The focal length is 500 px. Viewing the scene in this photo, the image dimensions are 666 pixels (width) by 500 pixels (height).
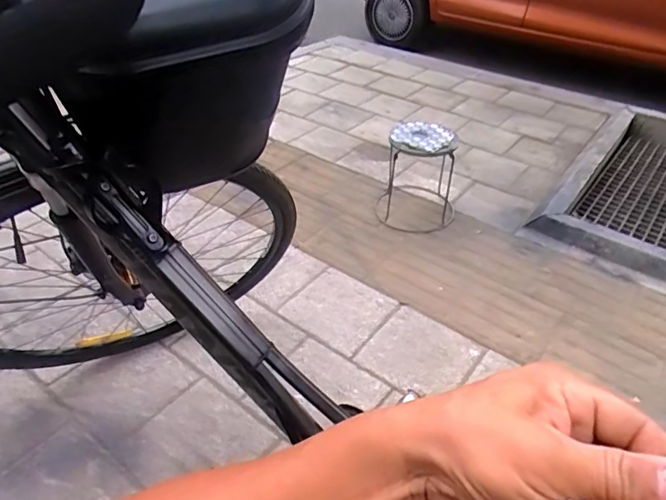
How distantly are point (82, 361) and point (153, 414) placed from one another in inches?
8.53

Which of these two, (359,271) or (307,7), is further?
(359,271)

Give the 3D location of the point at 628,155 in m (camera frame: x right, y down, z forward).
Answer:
(1.289, -0.411, 2.169)

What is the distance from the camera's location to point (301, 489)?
284 mm

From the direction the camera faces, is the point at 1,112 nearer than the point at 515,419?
No

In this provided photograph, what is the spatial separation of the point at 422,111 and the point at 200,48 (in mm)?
2248

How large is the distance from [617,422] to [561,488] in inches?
2.05

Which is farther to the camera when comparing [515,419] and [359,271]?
[359,271]

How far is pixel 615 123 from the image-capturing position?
222.0cm

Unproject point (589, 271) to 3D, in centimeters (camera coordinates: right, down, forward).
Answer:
(77.1, 6.5, 149.5)

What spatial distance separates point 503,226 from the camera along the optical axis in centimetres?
166.8

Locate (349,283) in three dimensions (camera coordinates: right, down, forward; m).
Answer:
(0.048, 0.096, 1.421)

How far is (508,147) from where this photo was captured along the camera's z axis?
2.204 meters

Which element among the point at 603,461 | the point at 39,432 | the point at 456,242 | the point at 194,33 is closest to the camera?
the point at 603,461

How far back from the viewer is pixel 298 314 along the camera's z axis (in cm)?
133.8

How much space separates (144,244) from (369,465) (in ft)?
1.034

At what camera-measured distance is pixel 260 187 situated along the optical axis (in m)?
0.888

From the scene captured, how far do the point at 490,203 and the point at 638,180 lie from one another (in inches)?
28.60

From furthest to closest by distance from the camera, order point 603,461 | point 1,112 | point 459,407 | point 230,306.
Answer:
point 230,306 → point 1,112 → point 459,407 → point 603,461

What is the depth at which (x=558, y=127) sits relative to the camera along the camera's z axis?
2.341 m

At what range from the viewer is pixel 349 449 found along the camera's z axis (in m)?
0.282

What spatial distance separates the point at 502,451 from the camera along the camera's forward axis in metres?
0.242

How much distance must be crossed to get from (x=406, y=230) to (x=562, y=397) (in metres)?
1.396
